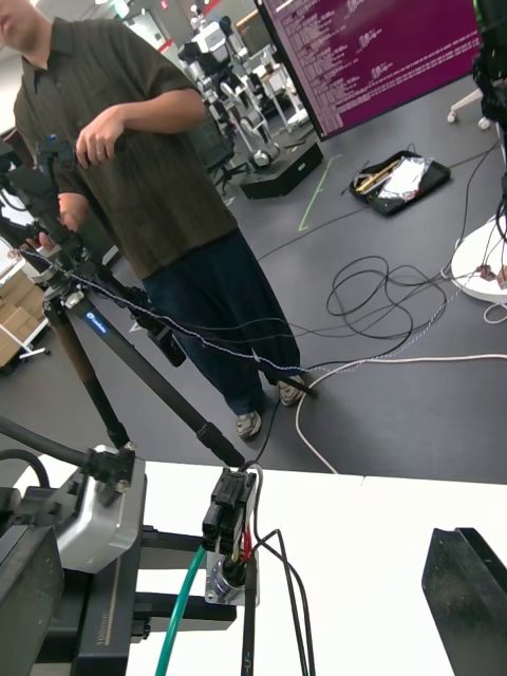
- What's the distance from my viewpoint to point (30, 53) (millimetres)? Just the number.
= 1093
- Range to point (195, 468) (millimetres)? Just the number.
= 709
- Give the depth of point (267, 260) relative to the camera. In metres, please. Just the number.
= 2.998
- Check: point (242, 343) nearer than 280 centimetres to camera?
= Yes
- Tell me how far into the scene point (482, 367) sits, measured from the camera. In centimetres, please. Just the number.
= 142.1
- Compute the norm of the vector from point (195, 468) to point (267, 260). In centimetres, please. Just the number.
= 243.3
